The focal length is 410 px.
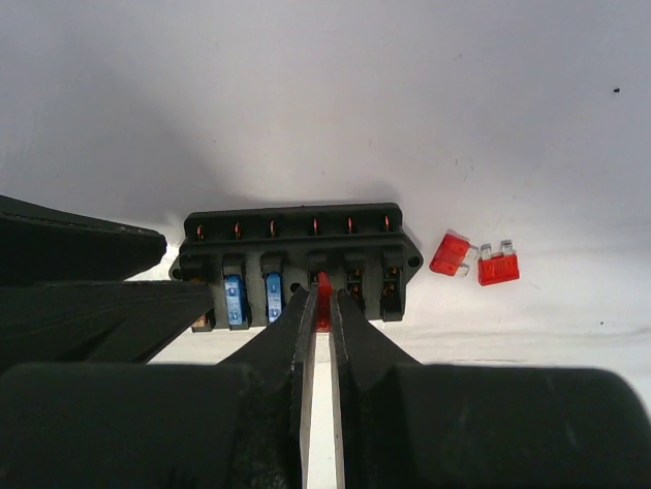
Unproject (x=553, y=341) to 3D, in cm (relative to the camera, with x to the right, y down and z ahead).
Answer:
(12.1, 5.2, 21.3)

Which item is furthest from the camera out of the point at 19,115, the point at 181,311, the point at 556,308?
the point at 556,308

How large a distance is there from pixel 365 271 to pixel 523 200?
0.271 ft

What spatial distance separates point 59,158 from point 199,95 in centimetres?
6.6

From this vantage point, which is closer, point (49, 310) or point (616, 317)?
point (49, 310)

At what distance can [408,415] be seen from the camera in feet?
0.13

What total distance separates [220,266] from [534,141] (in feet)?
0.47

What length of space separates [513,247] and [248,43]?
14.7 centimetres

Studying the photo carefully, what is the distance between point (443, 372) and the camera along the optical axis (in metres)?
0.03

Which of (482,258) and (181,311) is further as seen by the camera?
(482,258)

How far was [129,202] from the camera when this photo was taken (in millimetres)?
177

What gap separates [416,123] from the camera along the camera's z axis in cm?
16.9

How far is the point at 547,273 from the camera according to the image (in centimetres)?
19.7

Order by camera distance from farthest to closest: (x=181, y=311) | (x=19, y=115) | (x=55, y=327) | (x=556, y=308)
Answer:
(x=556, y=308) > (x=19, y=115) > (x=181, y=311) > (x=55, y=327)

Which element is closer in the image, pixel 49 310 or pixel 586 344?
pixel 49 310

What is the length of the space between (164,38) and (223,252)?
8.4 cm

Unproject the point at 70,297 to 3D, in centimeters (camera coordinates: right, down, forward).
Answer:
(-6.8, 1.4, 10.8)

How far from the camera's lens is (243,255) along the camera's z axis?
0.16 metres

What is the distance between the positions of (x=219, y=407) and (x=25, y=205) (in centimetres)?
12.3

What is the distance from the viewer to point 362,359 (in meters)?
0.08

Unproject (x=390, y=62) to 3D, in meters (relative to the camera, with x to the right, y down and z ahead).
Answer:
(0.026, -0.072, 0.160)

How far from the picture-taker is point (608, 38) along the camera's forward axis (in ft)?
0.52

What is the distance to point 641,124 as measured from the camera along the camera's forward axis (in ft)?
0.56
